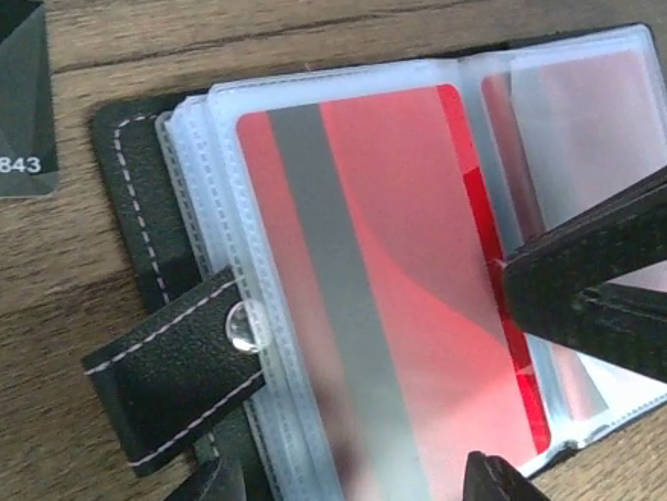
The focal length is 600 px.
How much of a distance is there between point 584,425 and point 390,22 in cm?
10.6

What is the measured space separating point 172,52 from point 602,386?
123 mm

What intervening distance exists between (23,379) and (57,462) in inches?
0.61

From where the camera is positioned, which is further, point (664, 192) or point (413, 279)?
point (413, 279)

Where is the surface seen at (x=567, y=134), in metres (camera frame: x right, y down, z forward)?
(0.057, -0.028, 0.145)

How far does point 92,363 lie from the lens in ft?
0.302

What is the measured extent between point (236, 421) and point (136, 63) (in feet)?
0.231

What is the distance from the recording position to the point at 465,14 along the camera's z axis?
5.92 inches

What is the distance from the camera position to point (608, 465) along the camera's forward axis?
0.508ft

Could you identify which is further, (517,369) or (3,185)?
(517,369)

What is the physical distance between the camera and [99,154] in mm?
110

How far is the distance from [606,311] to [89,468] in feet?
0.330

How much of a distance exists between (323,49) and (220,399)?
78mm

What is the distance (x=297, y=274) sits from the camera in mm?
108

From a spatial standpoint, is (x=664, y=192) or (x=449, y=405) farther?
(x=449, y=405)

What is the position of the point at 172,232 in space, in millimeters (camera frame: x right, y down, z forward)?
(-30, -3, 112)

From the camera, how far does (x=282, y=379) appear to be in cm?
10.5

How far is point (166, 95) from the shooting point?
0.384 feet

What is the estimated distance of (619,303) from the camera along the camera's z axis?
0.115 meters

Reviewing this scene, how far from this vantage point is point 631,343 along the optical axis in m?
0.109

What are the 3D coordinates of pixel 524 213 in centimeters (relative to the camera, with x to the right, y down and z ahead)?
(4.4, -0.8, 13.7)
